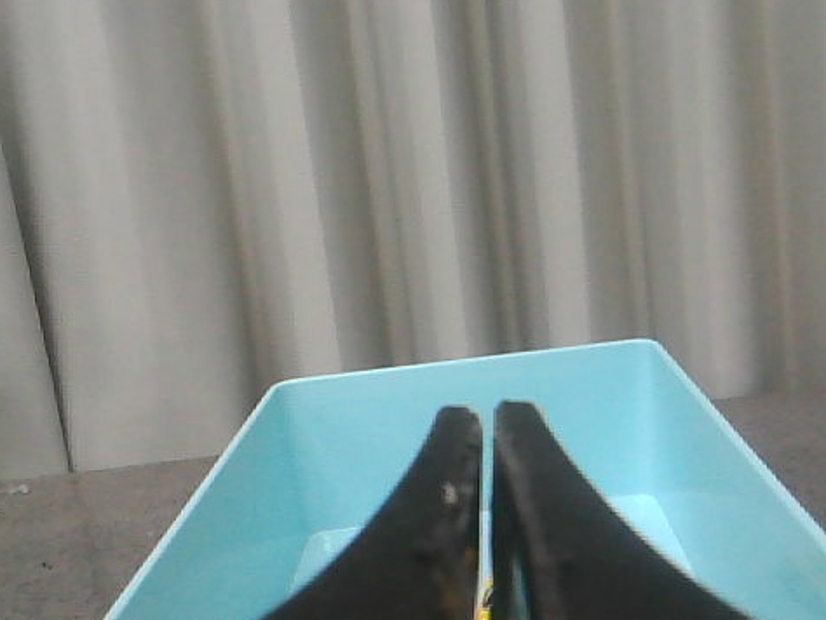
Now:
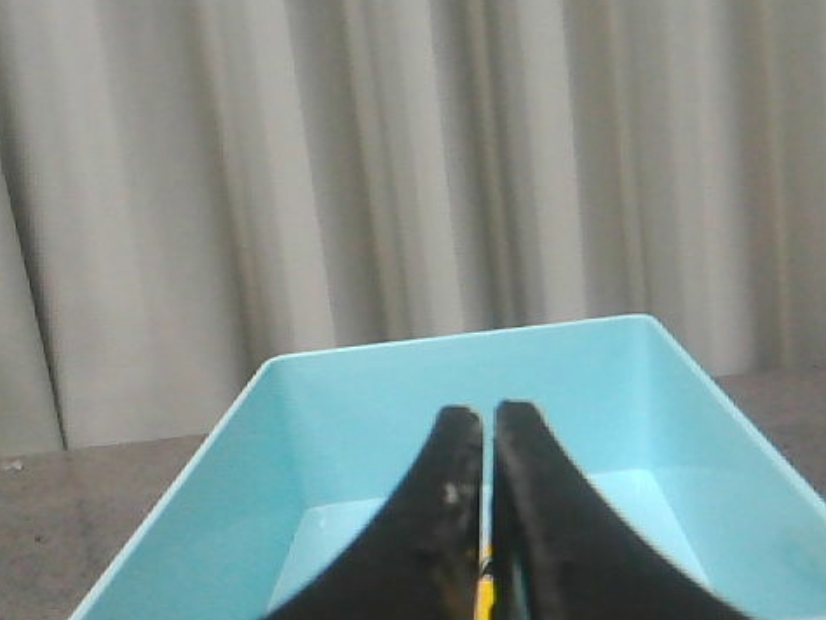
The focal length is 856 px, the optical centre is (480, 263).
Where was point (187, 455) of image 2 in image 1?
[192, 478]
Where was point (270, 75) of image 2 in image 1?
[277, 101]
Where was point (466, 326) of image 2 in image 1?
[470, 348]
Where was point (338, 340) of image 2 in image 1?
[343, 363]
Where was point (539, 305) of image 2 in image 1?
[543, 324]
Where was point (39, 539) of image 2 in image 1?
[45, 563]
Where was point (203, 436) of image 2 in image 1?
[210, 460]
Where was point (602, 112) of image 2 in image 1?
[604, 136]
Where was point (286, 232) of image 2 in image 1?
[292, 256]
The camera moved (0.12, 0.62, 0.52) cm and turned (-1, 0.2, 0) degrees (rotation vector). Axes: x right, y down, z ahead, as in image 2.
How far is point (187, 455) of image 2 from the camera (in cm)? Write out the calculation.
Match in image 1: (192, 478)
Lens distortion: small
Corrected for the turn = (192, 478) rotated by (1, -0.2, 0) degrees = (190, 462)
Shift in y = 462 - 455 = 7 px, too small to triangulate
Estimated depth ≈ 66.3 cm
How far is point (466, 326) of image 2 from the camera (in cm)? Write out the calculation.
Match in image 1: (470, 348)
Lens distortion: small
Corrected for the turn = (470, 348) rotated by (1, -0.2, 0) degrees = (467, 333)
Shift in y = 333 - 326 = 7 px, too small to triangulate
Estimated depth ≈ 70.3 cm
